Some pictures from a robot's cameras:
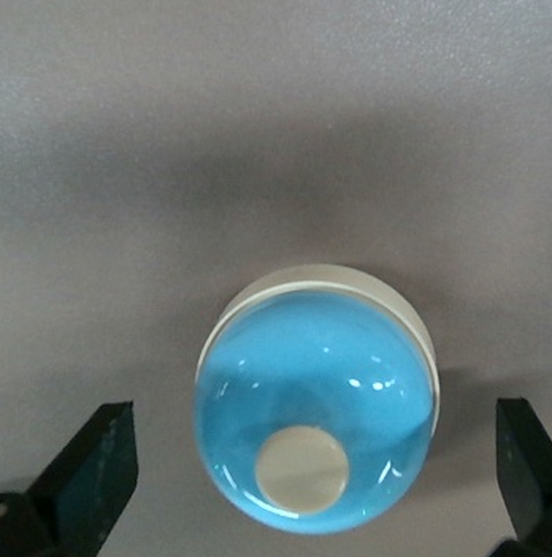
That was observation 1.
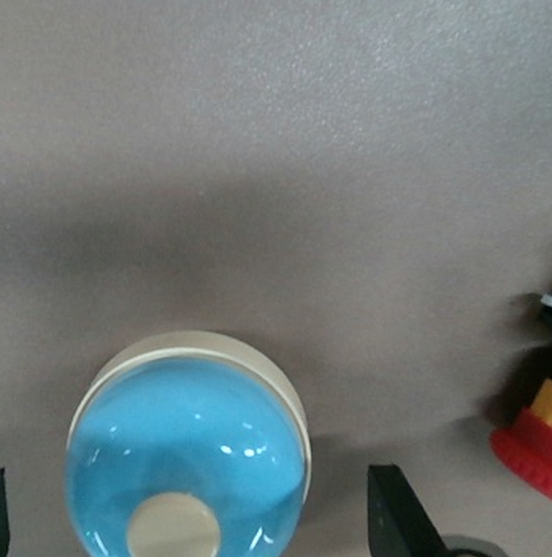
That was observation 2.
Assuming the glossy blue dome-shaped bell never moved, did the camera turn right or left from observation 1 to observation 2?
right
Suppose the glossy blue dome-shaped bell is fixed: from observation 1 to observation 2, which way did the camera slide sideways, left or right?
right
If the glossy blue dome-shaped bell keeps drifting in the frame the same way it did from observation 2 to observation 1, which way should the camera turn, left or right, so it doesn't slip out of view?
right
